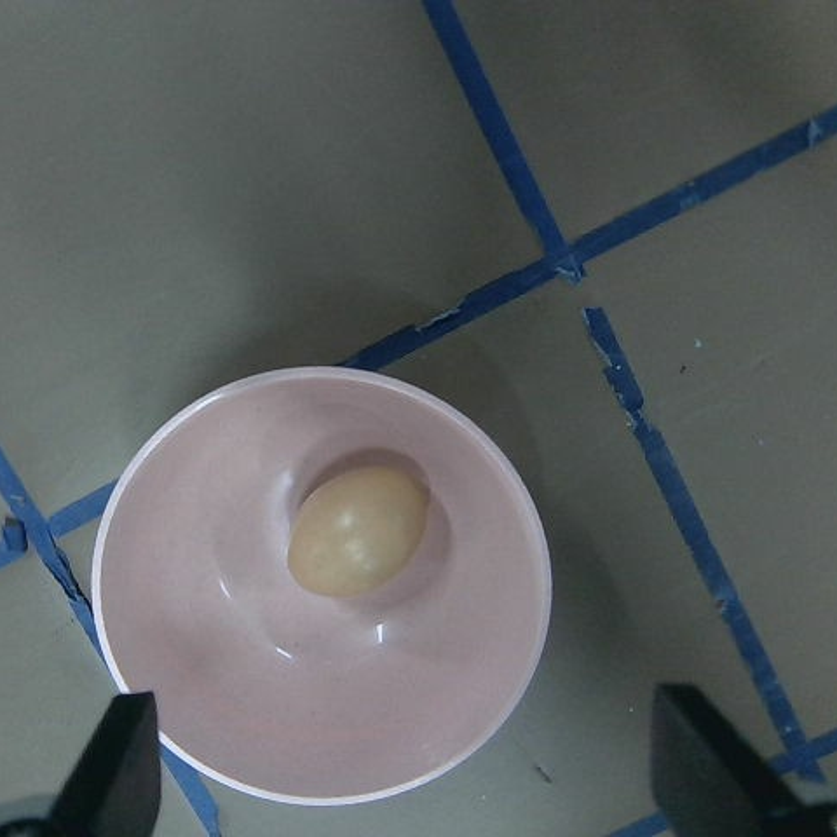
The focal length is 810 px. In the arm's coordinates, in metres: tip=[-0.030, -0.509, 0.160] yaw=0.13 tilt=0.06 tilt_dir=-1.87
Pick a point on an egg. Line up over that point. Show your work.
Egg: pixel (360, 523)
Going straight down, the gripper lands at: (379, 524)
Offset right in the picture: about -0.007 m
Offset up in the picture: about 0.000 m
Picture right, in the arm's axes = (cos(yaw), sin(yaw)) = (cos(0.13), sin(0.13)) = (0.992, 0.130)
Picture up, in the arm's axes = (-sin(yaw), cos(yaw)) = (-0.130, 0.992)
Move = offset right * picture right + offset up * picture up = -0.007 * (0.992, 0.130) + 0.000 * (-0.130, 0.992) = (-0.007, -0.001) m
New position = tip + move = (-0.030, -0.509) + (-0.007, -0.001) = (-0.037, -0.510) m
Length of the move = sqrt((-0.007)^2 + (-0.001)^2) = 0.007 m
Lined up before moving (within 0.02 m)? 0.007 < 0.02, so yes
